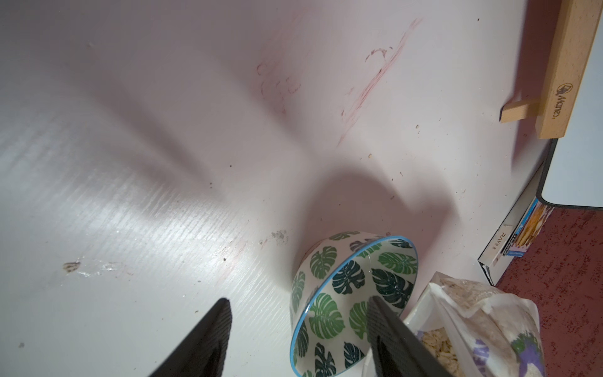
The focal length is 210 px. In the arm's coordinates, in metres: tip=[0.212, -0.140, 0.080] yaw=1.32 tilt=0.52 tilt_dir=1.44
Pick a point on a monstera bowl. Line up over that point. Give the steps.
Monstera bowl: at (353, 277)
Spot straight below the gripper: (250, 227)
Offset right in the picture ≈ 0.093 m
Offset up in the picture ≈ -0.077 m
Picture right, in the arm's axes = (cos(yaw), sin(yaw)) = (cos(1.32), sin(1.32)) = (0.248, 0.969)
Picture up, in the arm's axes = (-sin(yaw), cos(yaw)) = (-0.969, 0.248)
Move = offset right × picture right + offset up × picture up = 0.093 × (0.248, 0.969) + (-0.077) × (-0.969, 0.248) = (0.098, 0.071) m
Goal = tip + move = (0.212, -0.140) + (0.098, 0.071) = (0.310, -0.069) m
Distance to move = √(0.098² + 0.071²) = 0.121 m
Already lined up (within 0.02 m)? 0.121 ≥ 0.02, so no
